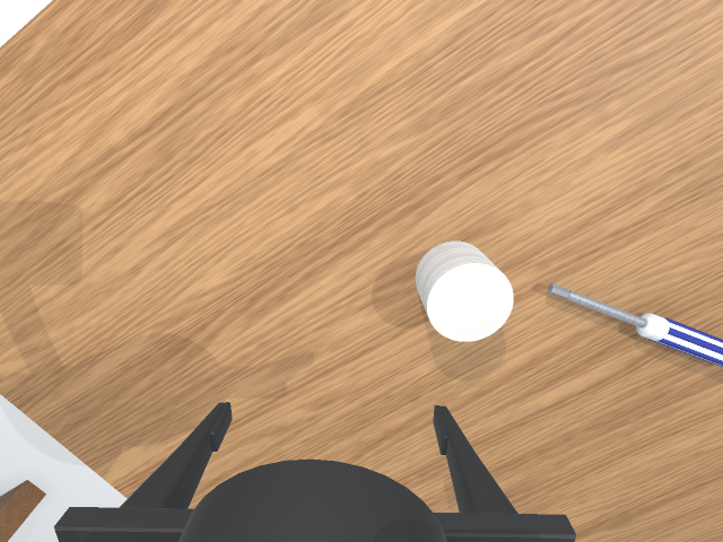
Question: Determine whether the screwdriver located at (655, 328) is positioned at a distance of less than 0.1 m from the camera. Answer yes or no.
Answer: no

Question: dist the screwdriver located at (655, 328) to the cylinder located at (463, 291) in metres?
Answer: roughly 0.117 m

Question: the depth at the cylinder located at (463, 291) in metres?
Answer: roughly 0.175 m

